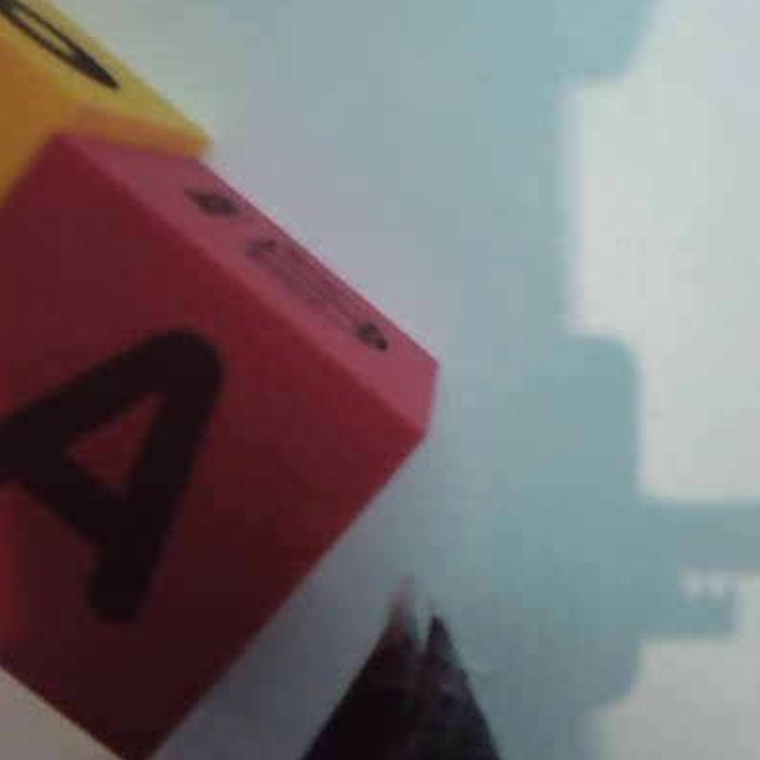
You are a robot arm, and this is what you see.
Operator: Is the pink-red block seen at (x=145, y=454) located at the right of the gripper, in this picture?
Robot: Nope.
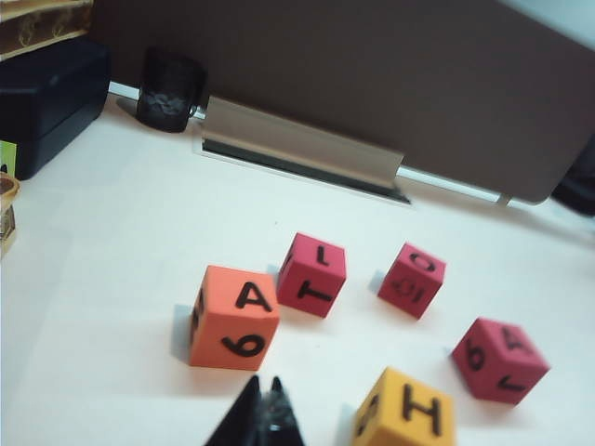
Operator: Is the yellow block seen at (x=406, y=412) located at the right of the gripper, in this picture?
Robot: Yep.
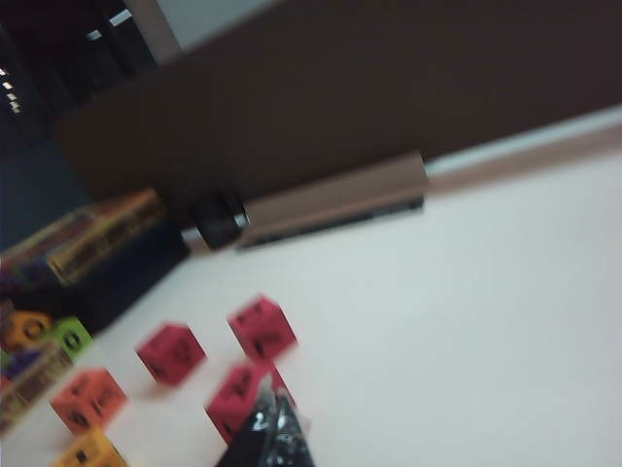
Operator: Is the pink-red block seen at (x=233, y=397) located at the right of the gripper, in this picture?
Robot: Nope.
